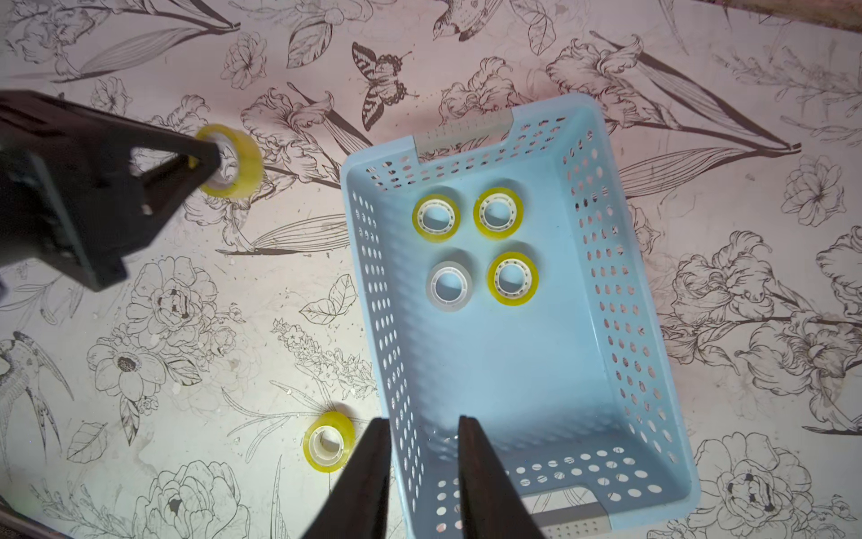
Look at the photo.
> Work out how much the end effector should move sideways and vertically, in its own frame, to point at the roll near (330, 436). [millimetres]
It's 99 millimetres left and 204 millimetres down.
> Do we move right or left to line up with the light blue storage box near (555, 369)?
Right for the light blue storage box near (555, 369).
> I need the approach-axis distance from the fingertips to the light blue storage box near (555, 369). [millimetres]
Still 165 millimetres.
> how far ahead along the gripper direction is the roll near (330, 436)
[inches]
I'd say 5.7 inches.
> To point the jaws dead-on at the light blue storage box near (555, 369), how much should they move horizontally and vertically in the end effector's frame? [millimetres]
Go 129 millimetres right and 134 millimetres down.
